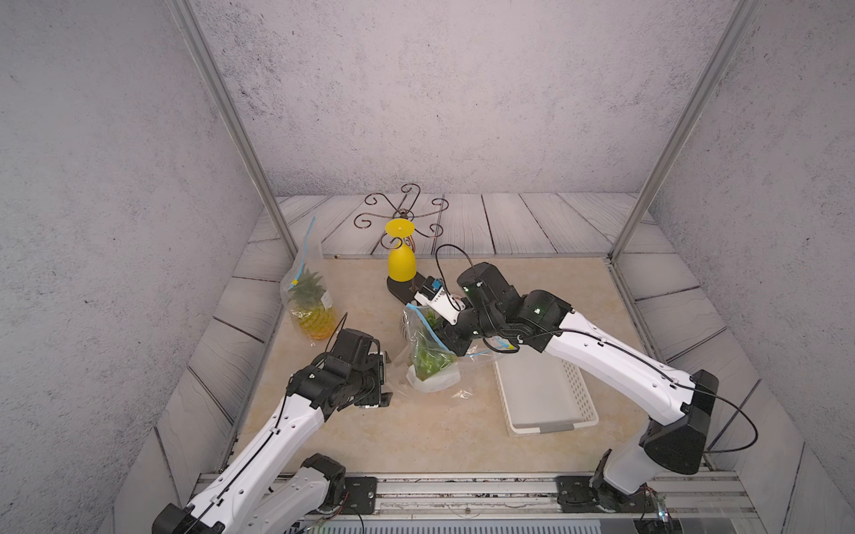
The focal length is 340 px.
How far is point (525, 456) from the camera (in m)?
0.808
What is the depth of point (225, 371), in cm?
86.3
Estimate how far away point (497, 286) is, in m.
0.524
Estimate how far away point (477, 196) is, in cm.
108.7
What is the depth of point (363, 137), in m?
0.941
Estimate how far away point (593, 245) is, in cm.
124.6
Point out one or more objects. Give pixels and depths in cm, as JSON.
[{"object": "yellow plastic wine glass", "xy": [401, 260], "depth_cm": 91.9}, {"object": "copper wire glass stand", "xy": [405, 286], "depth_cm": 111.8}, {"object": "white perforated plastic basket", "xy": [539, 393], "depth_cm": 87.8}, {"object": "aluminium mounting rail", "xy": [368, 498], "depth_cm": 74.0}]
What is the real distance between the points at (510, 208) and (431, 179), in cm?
28.2
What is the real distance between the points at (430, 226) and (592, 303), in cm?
61.9
